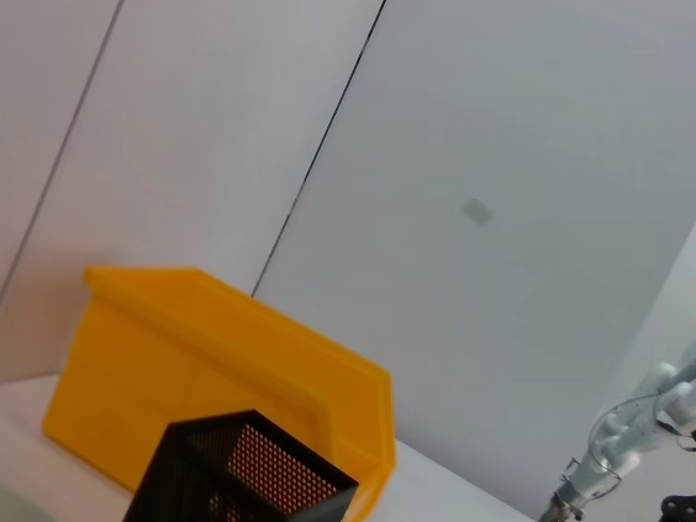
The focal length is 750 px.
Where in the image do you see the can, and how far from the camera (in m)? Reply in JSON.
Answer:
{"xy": [227, 383], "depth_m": 0.448}

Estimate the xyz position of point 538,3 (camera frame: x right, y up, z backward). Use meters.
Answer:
(0.195, 0.265, -0.780)

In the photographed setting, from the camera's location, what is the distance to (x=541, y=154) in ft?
2.576

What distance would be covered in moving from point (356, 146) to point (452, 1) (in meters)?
0.181

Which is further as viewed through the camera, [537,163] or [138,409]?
[537,163]

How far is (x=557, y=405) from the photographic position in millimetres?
788

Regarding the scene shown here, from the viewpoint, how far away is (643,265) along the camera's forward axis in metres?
0.764

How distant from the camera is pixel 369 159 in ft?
2.715

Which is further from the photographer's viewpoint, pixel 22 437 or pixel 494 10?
pixel 494 10

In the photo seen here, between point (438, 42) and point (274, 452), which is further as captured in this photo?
point (438, 42)

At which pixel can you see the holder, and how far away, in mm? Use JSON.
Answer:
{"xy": [232, 494], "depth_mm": 315}

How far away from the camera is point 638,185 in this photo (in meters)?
0.764

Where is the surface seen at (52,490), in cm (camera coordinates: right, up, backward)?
(-17.4, -13.5, -44.5)

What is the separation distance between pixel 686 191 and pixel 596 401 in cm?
22.9

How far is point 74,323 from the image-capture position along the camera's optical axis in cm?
58.5

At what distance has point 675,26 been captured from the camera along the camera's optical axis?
0.750 metres

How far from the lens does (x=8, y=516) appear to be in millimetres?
323

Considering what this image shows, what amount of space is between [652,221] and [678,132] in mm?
90

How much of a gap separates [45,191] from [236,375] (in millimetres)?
177
